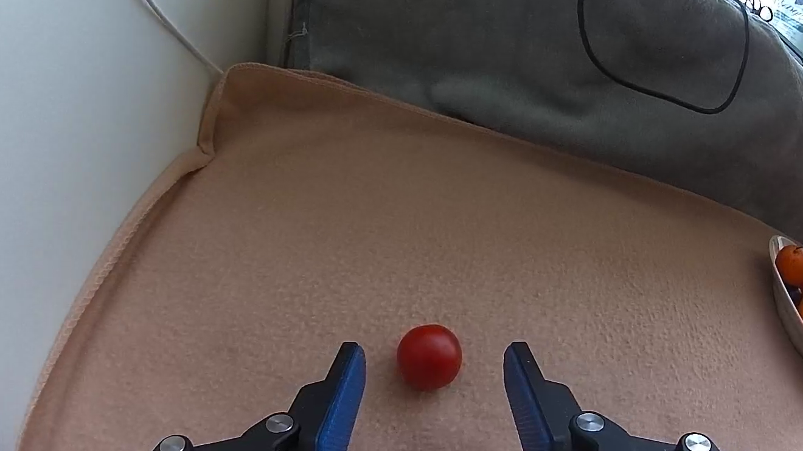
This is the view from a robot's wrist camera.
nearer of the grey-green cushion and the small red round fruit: The small red round fruit
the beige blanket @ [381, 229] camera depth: 19cm
